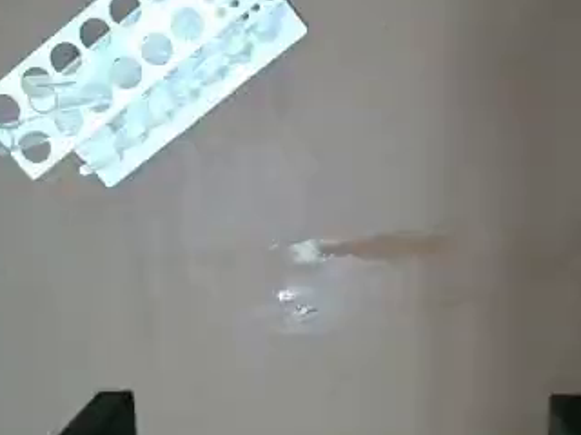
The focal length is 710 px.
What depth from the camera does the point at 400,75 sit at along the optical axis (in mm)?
577

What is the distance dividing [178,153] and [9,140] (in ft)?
0.443

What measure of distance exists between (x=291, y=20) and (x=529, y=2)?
196 mm

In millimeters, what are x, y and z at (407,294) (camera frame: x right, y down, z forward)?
(105, 68, 625)

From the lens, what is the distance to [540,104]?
56.8cm

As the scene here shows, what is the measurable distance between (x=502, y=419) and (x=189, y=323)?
0.300 metres

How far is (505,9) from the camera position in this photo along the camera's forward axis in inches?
21.75

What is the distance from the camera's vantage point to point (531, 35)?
1.819 feet

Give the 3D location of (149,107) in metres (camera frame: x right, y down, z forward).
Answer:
(-0.115, -0.092, 0.602)

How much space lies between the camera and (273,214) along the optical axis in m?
0.622

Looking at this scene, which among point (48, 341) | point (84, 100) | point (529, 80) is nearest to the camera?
point (84, 100)

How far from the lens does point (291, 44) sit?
1.901ft

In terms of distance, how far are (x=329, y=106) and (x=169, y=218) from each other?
17.2cm

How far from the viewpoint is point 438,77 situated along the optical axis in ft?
1.882

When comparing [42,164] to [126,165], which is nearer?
[42,164]

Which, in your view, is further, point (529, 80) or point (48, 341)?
point (48, 341)

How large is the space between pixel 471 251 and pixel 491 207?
0.140 feet

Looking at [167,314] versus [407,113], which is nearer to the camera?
[407,113]

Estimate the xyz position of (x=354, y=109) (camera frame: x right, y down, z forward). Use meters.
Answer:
(0.055, -0.091, 0.590)

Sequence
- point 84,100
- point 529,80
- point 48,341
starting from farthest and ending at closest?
1. point 48,341
2. point 529,80
3. point 84,100

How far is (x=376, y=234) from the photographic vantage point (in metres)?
0.615

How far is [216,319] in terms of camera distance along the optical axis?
2.145 ft

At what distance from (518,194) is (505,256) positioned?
0.185 feet
